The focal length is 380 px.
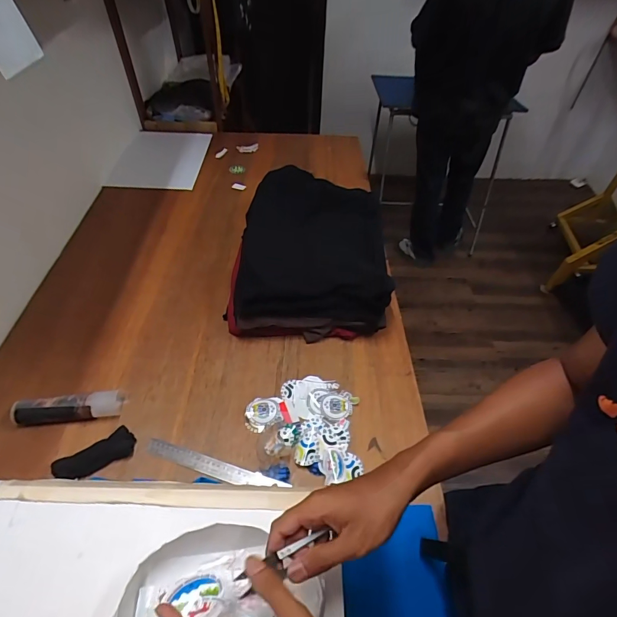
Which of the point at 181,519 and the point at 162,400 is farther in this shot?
the point at 162,400

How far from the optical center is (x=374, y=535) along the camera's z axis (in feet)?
1.136

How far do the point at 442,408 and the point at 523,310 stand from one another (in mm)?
858

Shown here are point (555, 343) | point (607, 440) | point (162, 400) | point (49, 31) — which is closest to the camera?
point (607, 440)

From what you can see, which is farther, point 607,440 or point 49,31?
point 49,31

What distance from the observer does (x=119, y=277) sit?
97.9 cm

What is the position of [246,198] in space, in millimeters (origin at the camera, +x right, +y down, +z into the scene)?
(-204, -360, 1255)

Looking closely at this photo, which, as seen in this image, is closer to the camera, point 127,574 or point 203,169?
point 127,574

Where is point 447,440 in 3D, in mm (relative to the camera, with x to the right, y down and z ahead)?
(142, 135, 393)

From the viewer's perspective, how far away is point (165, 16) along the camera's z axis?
170.8 cm

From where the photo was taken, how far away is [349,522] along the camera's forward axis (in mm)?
350

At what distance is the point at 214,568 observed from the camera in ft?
1.453

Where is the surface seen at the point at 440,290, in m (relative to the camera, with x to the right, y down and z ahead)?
(0.735, -0.100, 2.138)

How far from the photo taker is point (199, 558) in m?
0.446

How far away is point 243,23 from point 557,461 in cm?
204.2

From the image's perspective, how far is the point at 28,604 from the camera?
1.351 ft

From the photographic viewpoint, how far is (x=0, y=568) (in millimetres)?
427

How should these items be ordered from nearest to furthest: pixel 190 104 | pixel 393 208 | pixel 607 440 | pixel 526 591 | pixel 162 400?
pixel 607 440 → pixel 526 591 → pixel 162 400 → pixel 190 104 → pixel 393 208

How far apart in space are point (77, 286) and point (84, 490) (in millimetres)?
593

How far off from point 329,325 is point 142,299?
0.471 meters

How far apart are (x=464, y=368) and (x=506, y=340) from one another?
1.018 feet

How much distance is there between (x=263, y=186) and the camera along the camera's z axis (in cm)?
110.1

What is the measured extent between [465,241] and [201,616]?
2500mm
